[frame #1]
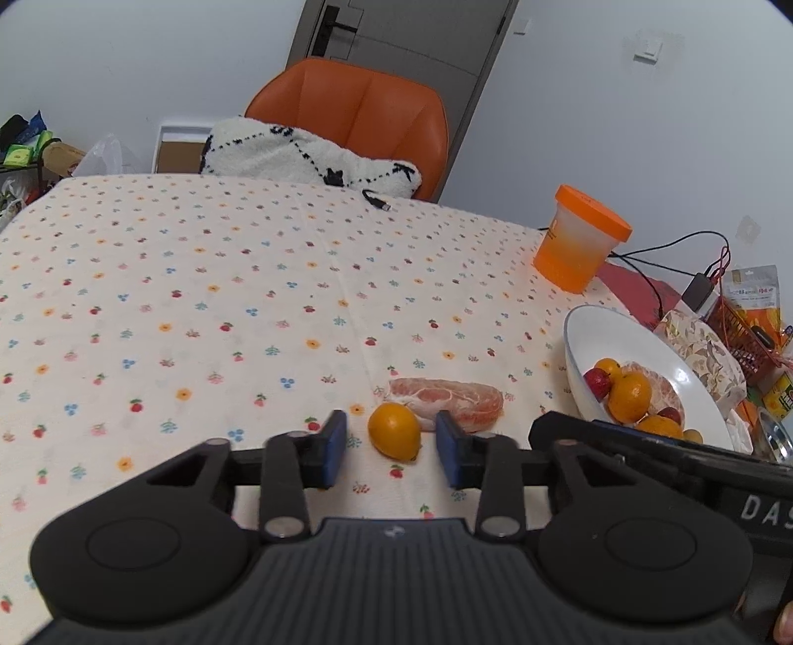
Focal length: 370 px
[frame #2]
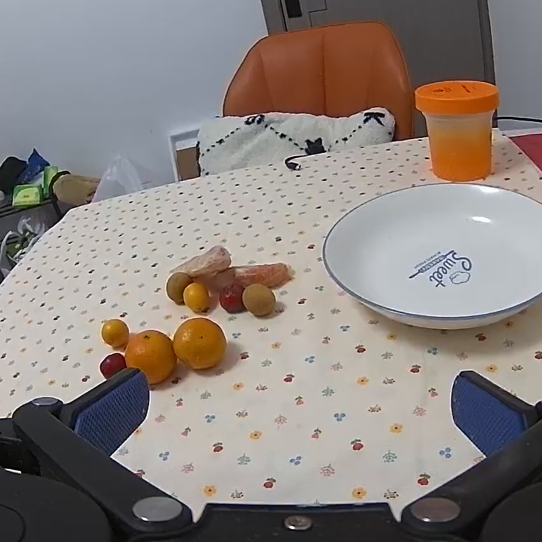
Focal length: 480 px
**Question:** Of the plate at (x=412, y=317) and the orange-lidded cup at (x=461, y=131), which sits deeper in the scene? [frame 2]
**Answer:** The orange-lidded cup

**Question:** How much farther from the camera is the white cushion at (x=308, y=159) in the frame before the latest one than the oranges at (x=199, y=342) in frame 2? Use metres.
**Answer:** 0.343 m

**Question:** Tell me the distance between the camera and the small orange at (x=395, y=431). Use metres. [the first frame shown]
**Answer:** 0.163 m

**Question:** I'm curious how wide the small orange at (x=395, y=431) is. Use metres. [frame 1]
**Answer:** 0.026 m

